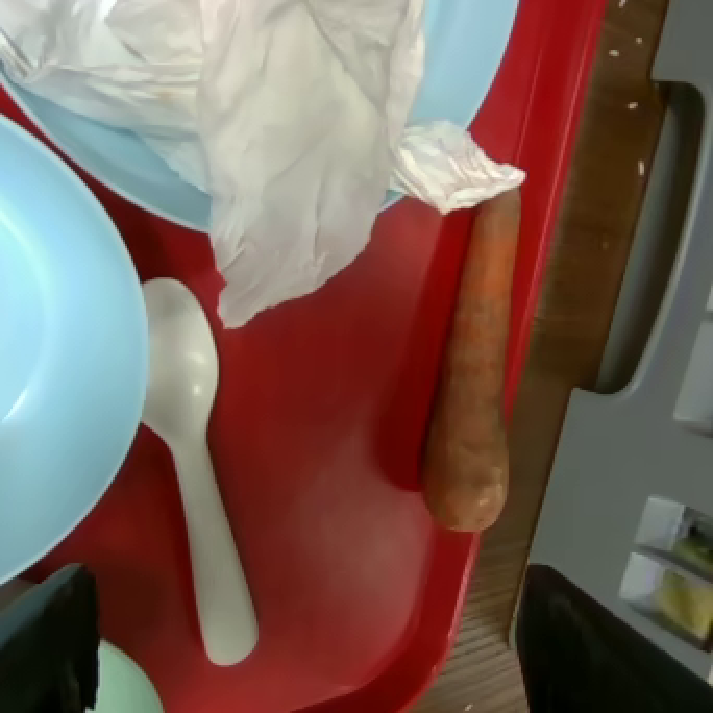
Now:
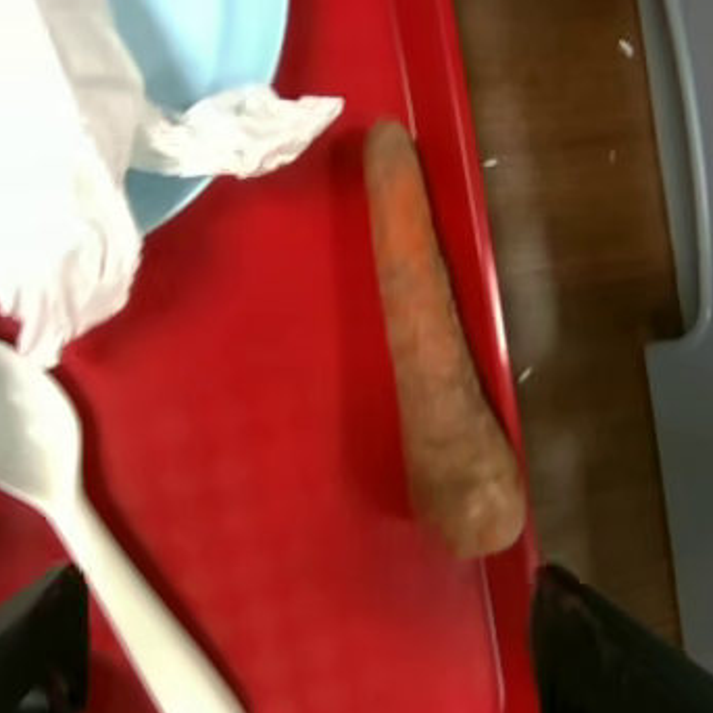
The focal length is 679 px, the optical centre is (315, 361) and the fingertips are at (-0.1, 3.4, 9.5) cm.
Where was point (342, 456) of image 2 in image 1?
[380, 436]
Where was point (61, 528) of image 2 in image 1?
[177, 465]
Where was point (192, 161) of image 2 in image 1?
[405, 179]
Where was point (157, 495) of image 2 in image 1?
[248, 450]
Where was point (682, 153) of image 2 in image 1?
[659, 266]
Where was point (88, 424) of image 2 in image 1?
[220, 381]
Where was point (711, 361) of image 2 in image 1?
[625, 419]
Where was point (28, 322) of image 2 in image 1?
[234, 282]
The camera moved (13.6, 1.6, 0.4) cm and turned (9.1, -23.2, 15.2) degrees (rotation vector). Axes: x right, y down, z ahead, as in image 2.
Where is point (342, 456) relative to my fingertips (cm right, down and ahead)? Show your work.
In image 1: (380, 436)
Lens distortion: small
Without the rotation = (380, 436) rotated by (-9.1, 23.2, -15.2) degrees = (729, 503)
Parallax in x = 729 - 342 = 387 px
Pixels from centre = 729 - 315 = 414 px
Depth = (focal length × move right - pixels from centre × move ahead) / parallax = (679 × 13.6 - 414 × 0.4) / 387 = (9234.4 - 165.6) / 387 = 9068.8 / 387 = 23.4 cm
Right of the camera = (x - centre x) × depth / focal length = (342 - 315) × 23.4 / 679 = 0.9 cm
Down from the camera = (y - centre y) × depth / focal length = (456 - 361) × 23.4 / 679 = 3.3 cm
Offset = (right, down, depth) - fingertips = (0.9, 3.3, 23.4) - (-0.1, 3.4, 9.5) = (1.0, -0.1, 13.9) cm
Between the fingers? no
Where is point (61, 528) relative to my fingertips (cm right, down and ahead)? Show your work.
In image 1: (177, 465)
Lens distortion: small
Without the rotation = (177, 465) rotated by (-9.1, 23.2, -15.2) degrees = (502, 578)
Parallax in x = 502 - 61 = 441 px
Pixels from centre = 502 - 315 = 187 px
Depth = (focal length × move right - pixels from centre × move ahead) / parallax = (679 × 13.6 - 187 × 0.4) / 441 = (9234.4 - 74.8) / 441 = 9159.6 / 441 = 20.8 cm
Right of the camera = (x - centre x) × depth / focal length = (61 - 315) × 20.8 / 679 = -7.8 cm
Down from the camera = (y - centre y) × depth / focal length = (528 - 361) × 20.8 / 679 = 5.1 cm
Offset = (right, down, depth) - fingertips = (-7.8, 5.1, 20.8) - (-0.1, 3.4, 9.5) = (-7.7, 1.7, 11.3) cm
Between the fingers? no
